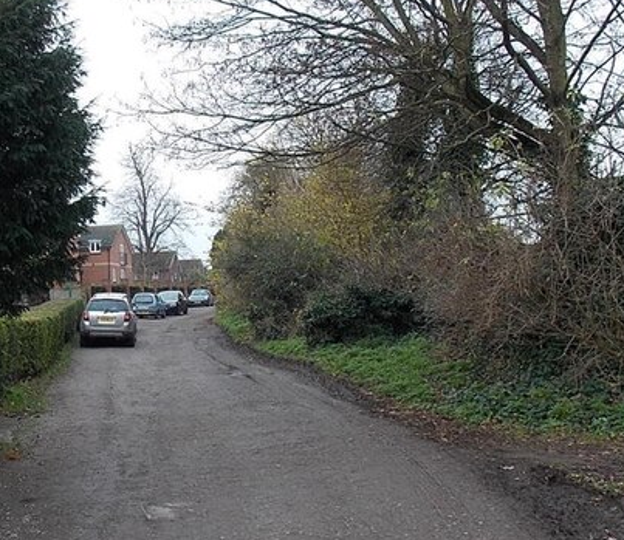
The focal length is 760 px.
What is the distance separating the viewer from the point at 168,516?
5.92 metres

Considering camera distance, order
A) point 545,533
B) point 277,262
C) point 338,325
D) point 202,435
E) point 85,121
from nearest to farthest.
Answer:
point 545,533 → point 85,121 → point 202,435 → point 338,325 → point 277,262

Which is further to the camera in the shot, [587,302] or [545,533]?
[587,302]

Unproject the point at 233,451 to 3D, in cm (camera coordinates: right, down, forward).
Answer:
(-88, 203, 835)

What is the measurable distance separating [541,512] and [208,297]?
5480 centimetres

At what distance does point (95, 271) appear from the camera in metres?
71.0

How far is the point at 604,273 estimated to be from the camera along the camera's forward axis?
387 inches

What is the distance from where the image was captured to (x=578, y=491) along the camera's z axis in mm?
6374

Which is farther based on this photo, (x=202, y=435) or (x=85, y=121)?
(x=202, y=435)

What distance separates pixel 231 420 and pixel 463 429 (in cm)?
320

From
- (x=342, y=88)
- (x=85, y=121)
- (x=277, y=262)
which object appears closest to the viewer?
(x=85, y=121)

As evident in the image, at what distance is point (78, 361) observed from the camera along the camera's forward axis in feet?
61.9

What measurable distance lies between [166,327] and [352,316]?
17.0 metres

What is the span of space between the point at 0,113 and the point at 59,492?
10.6 feet

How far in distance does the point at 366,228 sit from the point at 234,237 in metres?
7.98

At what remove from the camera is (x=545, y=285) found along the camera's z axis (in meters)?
10.1

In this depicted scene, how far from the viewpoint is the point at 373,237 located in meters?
19.5

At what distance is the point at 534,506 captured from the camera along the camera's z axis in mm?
6072

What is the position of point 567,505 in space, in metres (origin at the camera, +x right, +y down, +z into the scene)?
(2.11, 1.94, 6.05)

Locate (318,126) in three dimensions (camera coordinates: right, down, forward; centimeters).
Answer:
(12, -249, 1332)

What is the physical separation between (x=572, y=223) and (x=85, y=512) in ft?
23.5

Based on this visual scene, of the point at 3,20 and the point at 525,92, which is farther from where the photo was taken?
the point at 525,92

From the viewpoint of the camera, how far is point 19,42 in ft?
20.7
